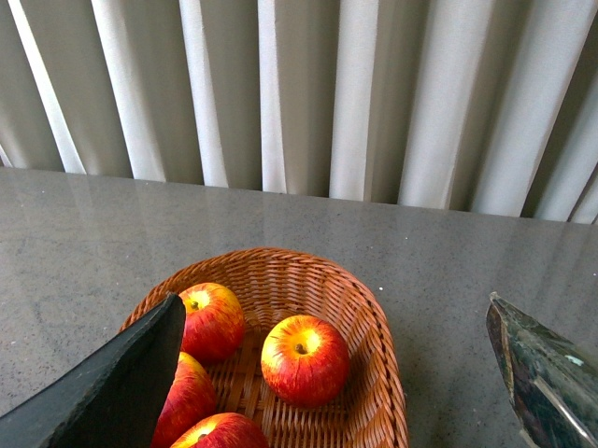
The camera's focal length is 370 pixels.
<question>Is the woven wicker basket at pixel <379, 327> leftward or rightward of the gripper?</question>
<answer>From what I can see, right.</answer>
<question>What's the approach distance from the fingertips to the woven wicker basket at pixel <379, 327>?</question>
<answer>0.159 m in the pointing direction.</answer>
